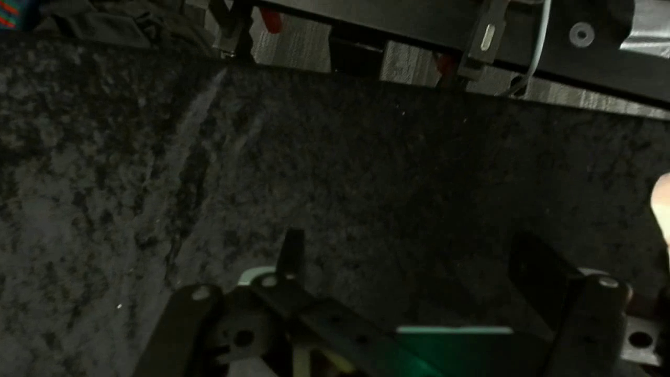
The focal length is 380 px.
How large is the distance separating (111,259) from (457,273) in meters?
0.24

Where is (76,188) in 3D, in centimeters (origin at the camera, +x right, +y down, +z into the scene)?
(-18.6, -0.2, 27.5)

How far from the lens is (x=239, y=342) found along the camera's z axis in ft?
0.37

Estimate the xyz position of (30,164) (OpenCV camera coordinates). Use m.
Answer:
(-0.222, -0.019, 0.278)

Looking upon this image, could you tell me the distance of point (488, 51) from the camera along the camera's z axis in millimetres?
272

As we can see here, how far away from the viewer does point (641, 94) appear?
305 mm

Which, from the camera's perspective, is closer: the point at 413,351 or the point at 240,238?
the point at 413,351

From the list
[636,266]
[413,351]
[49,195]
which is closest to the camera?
[413,351]

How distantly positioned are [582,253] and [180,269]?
27.3 cm

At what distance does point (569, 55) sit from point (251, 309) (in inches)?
12.79

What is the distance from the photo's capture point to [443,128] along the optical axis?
0.874 feet

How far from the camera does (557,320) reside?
0.13 m

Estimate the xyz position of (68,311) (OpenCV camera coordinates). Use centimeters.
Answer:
(-18.6, 8.3, 26.6)

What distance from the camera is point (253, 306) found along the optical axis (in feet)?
0.36

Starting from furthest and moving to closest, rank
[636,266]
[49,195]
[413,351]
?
[49,195], [636,266], [413,351]

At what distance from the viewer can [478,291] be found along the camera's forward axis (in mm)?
257

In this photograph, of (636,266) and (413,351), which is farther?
(636,266)

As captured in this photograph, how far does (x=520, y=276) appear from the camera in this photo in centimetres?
15.2

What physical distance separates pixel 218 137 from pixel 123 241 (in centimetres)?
9.8

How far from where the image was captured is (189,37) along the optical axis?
3.950 ft

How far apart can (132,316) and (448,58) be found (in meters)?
0.31

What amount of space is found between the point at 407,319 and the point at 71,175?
0.26m

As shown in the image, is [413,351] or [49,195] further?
[49,195]
